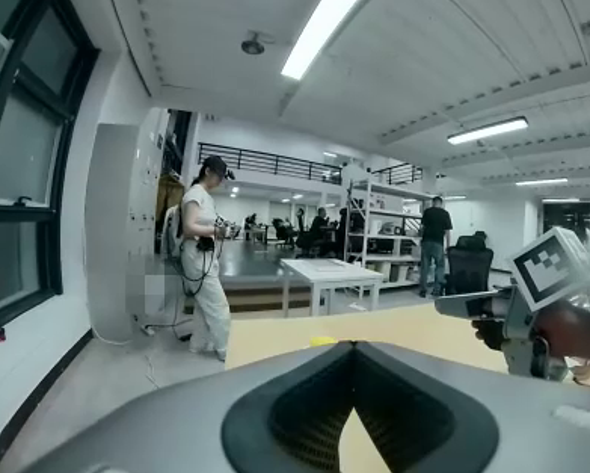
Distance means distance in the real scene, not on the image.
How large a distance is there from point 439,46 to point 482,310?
2.431 meters

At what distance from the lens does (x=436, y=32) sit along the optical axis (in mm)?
1270

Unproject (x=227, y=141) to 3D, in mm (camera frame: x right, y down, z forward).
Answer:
(-1708, -2281, 5366)

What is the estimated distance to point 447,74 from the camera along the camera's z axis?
1.735m

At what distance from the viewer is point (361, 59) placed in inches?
74.78

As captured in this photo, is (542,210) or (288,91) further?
(542,210)

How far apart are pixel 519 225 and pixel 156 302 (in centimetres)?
672.4

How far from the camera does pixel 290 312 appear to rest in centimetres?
275.3

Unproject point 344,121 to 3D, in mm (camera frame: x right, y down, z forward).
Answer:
(746, -1870, 3370)

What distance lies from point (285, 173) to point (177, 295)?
355.0 cm

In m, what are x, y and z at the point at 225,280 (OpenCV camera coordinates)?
(-0.964, 0.597, 3.148)

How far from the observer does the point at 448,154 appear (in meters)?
3.782

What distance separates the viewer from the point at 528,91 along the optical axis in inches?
51.45

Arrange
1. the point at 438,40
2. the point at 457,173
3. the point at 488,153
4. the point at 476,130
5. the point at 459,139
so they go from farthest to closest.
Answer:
the point at 457,173, the point at 488,153, the point at 459,139, the point at 476,130, the point at 438,40

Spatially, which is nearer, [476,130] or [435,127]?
[476,130]

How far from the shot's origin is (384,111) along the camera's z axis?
2.821 m

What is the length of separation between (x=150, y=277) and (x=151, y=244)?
0.363 metres

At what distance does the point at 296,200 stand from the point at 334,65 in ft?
12.749

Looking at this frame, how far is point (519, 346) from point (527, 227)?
591.9cm

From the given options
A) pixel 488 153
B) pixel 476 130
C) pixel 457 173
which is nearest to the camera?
pixel 476 130

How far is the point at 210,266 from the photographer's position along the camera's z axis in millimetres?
1681

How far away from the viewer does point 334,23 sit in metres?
1.186

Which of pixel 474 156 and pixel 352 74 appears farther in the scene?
pixel 474 156
